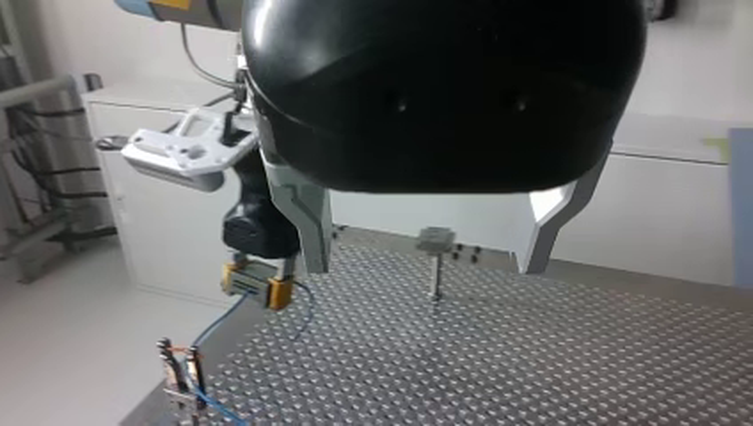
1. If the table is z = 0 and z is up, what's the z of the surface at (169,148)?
around 31.3cm
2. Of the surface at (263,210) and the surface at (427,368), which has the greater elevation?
the surface at (263,210)
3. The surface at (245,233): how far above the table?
around 22.5cm
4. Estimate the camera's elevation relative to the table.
around 46.1cm
